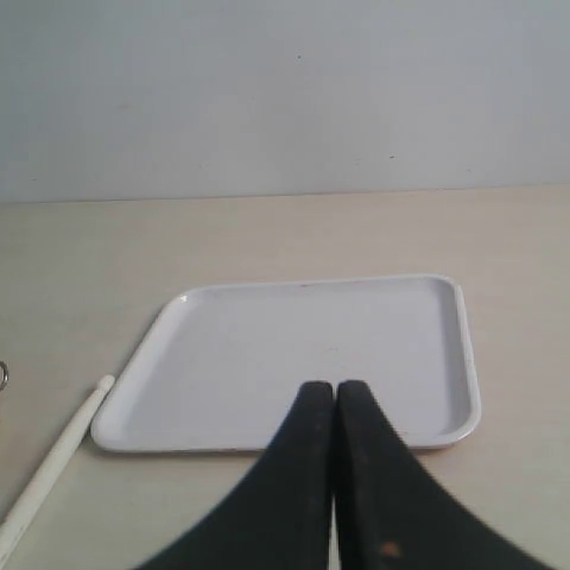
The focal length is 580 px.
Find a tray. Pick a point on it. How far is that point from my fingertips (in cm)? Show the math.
Where the fingertips would meet: pixel (337, 426), depth ≈ 12.0 cm
Tray: pixel (209, 382), depth ≈ 43.7 cm
Ahead = object depth − fingertip depth = 43.7 − 12.0 = 31.7 cm
Right of the fingertips ≈ -9.1 cm
Down from the fingertips ≈ 5.7 cm
Total distance = √(ahead² + right² + down²) = √(31.7² + (-9.1)² + 5.7²) = 33.5 cm
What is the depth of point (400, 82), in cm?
63.7
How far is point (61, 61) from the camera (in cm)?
71.0
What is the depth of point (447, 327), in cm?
45.4
